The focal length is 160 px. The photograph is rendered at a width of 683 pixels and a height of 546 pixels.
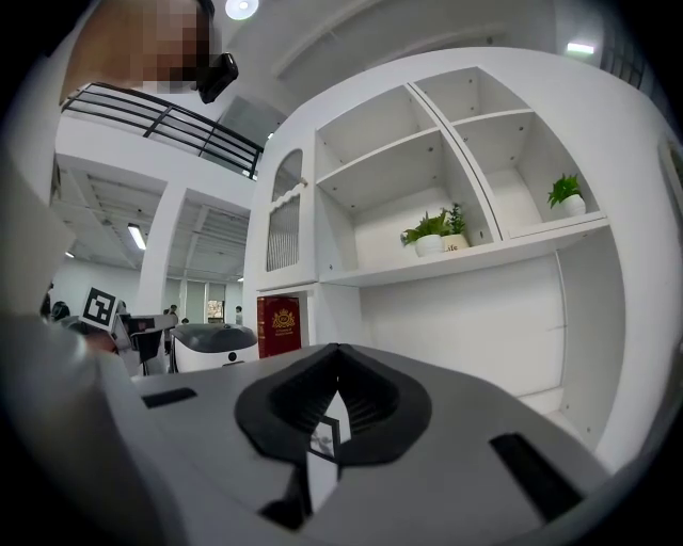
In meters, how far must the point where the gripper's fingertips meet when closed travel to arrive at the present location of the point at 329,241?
0.396

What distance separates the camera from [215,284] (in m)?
5.551

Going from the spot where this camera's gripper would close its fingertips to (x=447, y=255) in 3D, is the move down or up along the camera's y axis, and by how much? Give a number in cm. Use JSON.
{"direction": "up", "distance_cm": 7.6}

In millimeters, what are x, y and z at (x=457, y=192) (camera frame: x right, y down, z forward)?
(311, -202, 351)

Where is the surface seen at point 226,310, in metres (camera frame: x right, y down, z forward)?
(-4.533, 1.711, 5.513)

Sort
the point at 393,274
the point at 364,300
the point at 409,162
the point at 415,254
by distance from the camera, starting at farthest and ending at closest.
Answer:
the point at 364,300
the point at 415,254
the point at 409,162
the point at 393,274

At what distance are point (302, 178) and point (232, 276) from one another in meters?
6.103

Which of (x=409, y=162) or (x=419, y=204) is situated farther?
(x=419, y=204)

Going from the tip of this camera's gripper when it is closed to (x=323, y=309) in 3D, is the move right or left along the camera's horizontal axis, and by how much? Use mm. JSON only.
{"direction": "left", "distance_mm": 36}

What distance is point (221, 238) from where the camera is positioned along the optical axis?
8.829ft

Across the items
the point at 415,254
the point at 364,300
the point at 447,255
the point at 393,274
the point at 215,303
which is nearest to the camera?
the point at 447,255

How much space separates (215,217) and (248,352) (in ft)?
7.184

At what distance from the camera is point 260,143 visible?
3209 mm

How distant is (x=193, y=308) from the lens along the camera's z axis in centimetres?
475.4

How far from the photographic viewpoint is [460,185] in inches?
12.19

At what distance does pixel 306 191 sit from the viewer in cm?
47.7

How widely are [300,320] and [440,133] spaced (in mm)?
744

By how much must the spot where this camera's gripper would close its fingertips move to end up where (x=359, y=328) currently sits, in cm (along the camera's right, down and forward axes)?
(7.0, 15.7, 42.2)

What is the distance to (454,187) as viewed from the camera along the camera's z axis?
366 mm

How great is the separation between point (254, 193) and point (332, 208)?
1786 millimetres

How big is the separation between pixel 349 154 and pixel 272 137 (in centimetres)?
222.5

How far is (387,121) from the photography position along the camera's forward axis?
50.6 cm

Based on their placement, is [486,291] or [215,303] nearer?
[486,291]

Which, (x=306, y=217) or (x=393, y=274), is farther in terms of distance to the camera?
(x=306, y=217)

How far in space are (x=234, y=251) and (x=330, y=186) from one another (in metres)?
3.794

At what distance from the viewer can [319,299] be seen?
0.397 metres

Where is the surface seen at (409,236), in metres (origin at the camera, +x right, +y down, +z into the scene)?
(0.147, -0.068, 0.325)
